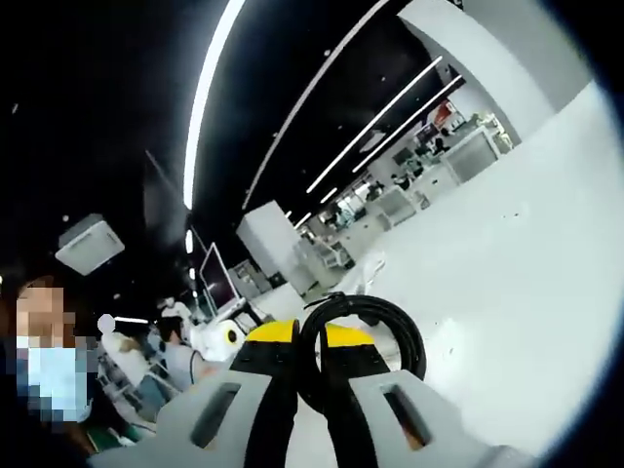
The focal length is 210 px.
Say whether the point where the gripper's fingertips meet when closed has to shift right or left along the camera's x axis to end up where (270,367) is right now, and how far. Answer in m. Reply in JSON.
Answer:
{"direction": "left", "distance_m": 0.027}

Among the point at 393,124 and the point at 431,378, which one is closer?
the point at 431,378

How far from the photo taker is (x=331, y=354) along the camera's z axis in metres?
0.08

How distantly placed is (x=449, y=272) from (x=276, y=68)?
264.6 centimetres

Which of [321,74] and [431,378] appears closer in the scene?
[431,378]

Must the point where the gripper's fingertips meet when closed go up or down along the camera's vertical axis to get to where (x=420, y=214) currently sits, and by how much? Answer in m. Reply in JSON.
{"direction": "up", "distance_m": 0.143}

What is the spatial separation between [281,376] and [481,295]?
28.4cm

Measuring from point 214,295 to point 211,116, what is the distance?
2.23 m

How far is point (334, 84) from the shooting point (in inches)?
103.05

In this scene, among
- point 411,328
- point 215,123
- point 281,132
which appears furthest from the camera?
point 281,132

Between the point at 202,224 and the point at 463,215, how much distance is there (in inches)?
183.79

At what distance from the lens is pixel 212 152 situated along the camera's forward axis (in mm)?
2613

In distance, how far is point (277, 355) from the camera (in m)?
0.07

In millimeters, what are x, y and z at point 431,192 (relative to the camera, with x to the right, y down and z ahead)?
(1340, -453, 1978)

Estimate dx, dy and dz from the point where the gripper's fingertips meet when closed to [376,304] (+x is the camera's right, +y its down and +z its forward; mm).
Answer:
(31, -10, -7)

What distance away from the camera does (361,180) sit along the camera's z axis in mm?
4964

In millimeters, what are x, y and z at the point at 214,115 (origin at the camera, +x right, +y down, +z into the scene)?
(-1191, -1458, 2050)

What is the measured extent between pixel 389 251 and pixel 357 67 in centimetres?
317.4

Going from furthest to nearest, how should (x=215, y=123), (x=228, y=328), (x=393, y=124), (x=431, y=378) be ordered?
(x=393, y=124), (x=215, y=123), (x=228, y=328), (x=431, y=378)

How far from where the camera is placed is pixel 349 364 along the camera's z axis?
7.1 cm

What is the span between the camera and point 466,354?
0.482ft

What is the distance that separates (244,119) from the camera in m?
2.41

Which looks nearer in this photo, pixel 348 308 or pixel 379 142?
pixel 348 308

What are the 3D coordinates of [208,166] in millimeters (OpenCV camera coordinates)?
(-1589, -1044, 2813)

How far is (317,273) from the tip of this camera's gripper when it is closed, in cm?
396.8

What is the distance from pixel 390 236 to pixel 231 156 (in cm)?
286.1

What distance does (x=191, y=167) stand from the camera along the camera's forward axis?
217.9cm
